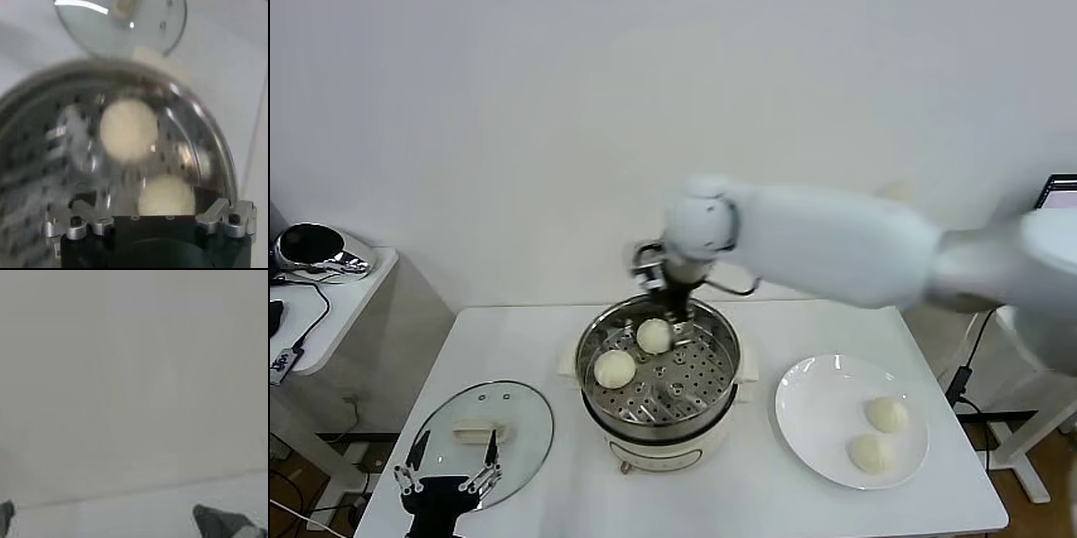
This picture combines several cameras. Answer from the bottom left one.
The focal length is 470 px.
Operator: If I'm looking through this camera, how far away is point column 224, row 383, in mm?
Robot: Around 718 millimeters.
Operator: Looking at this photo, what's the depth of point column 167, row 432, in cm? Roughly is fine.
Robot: Around 74 centimeters.
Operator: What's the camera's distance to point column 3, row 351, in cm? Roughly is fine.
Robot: Around 70 centimeters.
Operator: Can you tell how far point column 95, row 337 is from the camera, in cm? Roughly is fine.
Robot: Around 70 centimeters.
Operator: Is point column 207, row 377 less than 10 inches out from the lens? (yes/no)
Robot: No.
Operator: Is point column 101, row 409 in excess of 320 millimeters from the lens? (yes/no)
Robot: Yes.
